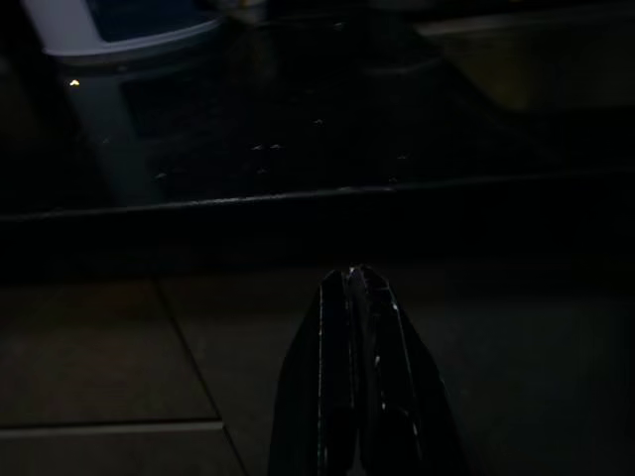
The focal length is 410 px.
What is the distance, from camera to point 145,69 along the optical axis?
41.5cm

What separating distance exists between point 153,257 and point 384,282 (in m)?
0.15

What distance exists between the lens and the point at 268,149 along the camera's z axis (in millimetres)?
224

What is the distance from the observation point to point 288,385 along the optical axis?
77 millimetres

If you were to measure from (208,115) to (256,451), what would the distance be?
0.30m

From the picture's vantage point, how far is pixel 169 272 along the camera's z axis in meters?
0.21

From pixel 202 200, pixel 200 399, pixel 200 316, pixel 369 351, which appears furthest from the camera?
pixel 200 399

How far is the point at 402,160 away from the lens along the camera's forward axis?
0.653 feet

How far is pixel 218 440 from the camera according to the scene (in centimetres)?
35.7

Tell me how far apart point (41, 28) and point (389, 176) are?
47.0cm

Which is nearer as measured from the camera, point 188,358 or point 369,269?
point 369,269

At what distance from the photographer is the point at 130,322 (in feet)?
0.85

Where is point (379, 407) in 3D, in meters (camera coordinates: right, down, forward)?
(0.010, 0.029, 0.068)

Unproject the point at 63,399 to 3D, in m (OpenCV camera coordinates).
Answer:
(-0.203, 0.130, 0.317)

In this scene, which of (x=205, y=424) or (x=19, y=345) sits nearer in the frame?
(x=19, y=345)

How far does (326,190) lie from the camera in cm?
18.1

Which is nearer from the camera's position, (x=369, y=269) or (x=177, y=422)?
(x=369, y=269)

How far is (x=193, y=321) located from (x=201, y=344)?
0.02 metres

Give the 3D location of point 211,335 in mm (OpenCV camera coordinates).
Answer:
(-73, 67, 269)

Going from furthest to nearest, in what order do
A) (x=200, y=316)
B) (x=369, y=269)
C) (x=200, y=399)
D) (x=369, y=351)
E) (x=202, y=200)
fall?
1. (x=200, y=399)
2. (x=200, y=316)
3. (x=202, y=200)
4. (x=369, y=269)
5. (x=369, y=351)

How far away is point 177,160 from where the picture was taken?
0.22m

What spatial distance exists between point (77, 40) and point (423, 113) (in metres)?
0.41

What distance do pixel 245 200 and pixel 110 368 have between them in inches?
7.73
